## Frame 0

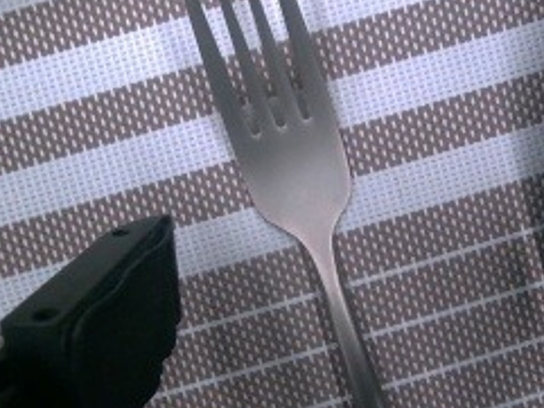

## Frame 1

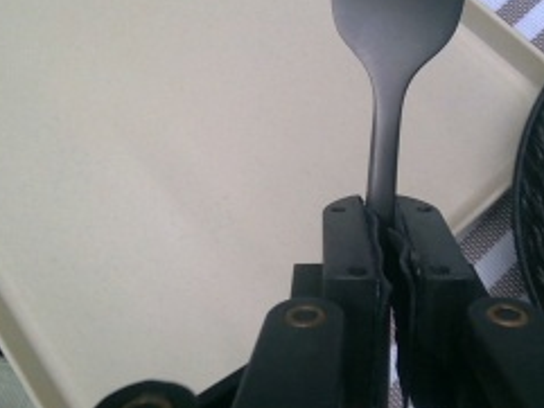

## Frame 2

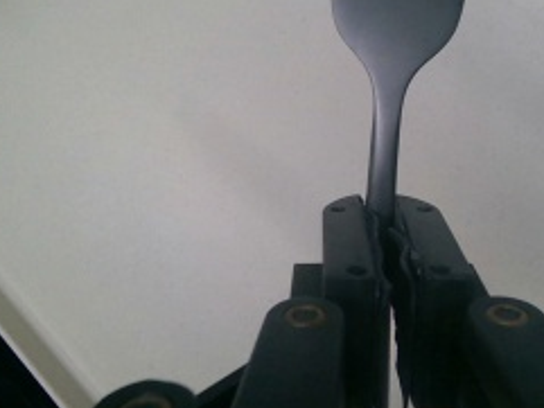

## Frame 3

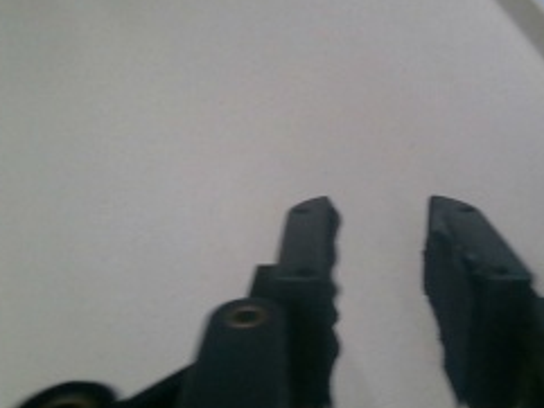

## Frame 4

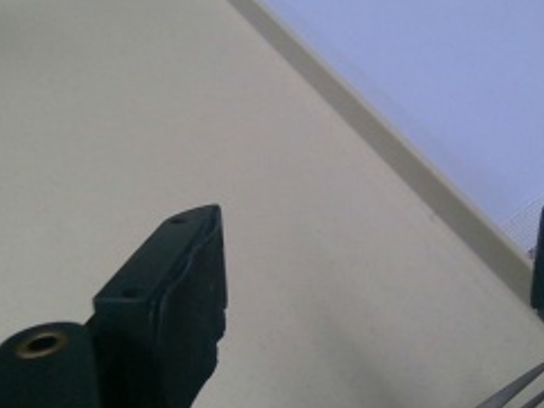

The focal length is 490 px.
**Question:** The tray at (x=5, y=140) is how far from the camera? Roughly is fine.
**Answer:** 25 centimetres

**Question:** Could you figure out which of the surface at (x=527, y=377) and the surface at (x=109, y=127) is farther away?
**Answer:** The surface at (x=109, y=127)

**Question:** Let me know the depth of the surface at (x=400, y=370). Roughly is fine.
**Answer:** 16 centimetres

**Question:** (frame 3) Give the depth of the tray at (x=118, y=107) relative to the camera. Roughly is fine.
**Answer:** 24 centimetres

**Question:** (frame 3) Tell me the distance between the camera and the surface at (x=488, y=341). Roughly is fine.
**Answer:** 7 centimetres

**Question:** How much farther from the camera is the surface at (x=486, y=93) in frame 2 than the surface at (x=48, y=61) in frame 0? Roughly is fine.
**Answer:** 7 centimetres

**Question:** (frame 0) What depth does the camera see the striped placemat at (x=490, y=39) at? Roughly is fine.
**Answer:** 11 centimetres

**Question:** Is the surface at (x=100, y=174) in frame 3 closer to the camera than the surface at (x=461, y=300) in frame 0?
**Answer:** No

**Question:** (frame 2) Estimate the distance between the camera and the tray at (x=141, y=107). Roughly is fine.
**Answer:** 24 centimetres

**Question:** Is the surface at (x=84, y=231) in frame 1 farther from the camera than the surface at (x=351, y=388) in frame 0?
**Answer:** Yes

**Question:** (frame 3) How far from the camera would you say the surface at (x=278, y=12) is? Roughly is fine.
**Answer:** 24 centimetres

